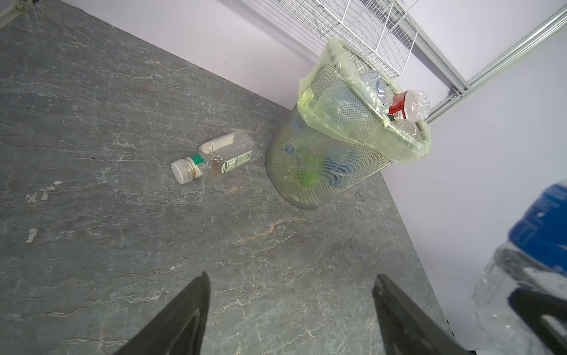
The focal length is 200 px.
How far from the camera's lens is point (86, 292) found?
0.24m

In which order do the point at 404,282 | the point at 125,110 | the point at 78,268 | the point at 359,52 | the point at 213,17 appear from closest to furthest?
the point at 78,268
the point at 125,110
the point at 359,52
the point at 213,17
the point at 404,282

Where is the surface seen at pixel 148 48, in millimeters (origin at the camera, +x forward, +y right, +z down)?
(502, -350, -296)

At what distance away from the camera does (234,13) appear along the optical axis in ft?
1.66

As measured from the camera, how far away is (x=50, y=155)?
28.9 centimetres

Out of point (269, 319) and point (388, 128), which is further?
point (269, 319)

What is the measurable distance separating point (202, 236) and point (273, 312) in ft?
0.57

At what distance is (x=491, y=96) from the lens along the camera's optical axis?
0.70 metres

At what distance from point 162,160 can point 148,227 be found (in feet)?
0.41

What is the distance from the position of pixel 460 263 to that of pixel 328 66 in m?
0.77

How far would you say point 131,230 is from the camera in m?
0.30

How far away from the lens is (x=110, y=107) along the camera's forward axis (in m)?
0.37

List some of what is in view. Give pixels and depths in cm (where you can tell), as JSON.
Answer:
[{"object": "thin liner bag", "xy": [309, 101], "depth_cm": 33.5}, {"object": "clear bottle", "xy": [211, 157]}]

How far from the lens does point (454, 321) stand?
65.6cm

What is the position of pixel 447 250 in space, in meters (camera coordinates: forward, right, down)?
(0.711, 0.571, 0.253)

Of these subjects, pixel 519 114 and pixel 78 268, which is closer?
pixel 78 268

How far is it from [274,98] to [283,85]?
5.1 cm

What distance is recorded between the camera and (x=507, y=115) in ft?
2.16
